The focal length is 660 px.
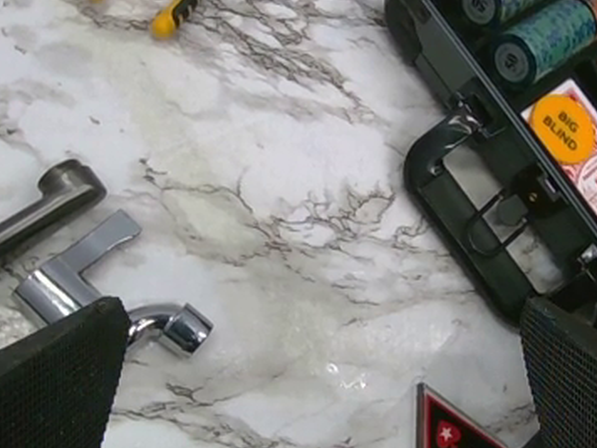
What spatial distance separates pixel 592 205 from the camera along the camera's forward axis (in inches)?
16.00

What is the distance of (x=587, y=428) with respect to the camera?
0.106 metres

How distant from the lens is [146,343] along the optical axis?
33.4 centimetres

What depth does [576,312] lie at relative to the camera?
376 millimetres

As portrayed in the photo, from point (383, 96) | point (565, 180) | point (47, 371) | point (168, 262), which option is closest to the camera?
point (47, 371)

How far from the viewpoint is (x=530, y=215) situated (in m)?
0.393

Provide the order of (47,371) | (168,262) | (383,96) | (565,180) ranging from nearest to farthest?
(47,371) → (168,262) → (565,180) → (383,96)

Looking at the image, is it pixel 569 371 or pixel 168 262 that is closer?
pixel 569 371

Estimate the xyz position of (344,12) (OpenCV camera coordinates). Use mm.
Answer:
(31, -138, 430)

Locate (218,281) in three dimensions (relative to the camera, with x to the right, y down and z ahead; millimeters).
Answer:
(-42, 30, 353)

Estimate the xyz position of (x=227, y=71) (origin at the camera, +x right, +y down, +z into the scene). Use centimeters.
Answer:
(-4.1, -9.0, 39.3)

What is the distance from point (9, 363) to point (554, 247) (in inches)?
14.23

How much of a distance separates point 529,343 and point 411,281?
9.62 inches

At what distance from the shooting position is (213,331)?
13.59 inches

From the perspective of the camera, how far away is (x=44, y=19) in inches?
14.61

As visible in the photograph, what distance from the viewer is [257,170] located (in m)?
0.379

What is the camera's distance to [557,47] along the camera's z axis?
415 millimetres

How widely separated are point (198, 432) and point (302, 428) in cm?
5.3

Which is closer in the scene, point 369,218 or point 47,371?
point 47,371

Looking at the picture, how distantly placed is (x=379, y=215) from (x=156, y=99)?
14.4 cm

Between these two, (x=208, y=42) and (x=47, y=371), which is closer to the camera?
(x=47, y=371)

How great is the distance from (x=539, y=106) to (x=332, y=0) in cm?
15.1

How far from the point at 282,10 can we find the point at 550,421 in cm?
34.4
